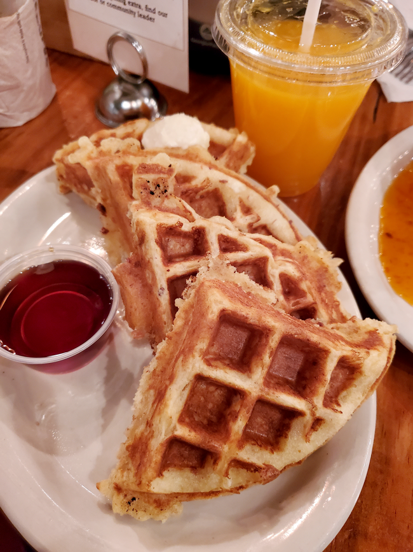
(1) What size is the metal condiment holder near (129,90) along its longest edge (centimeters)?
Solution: 6.4 cm.
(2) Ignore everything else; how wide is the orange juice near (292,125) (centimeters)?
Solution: 7.0 cm.
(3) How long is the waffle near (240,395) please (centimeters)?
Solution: 13.4 cm.
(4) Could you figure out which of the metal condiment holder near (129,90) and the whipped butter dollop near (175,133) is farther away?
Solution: The metal condiment holder.
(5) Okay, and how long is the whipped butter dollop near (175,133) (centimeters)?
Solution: 3.7 cm.
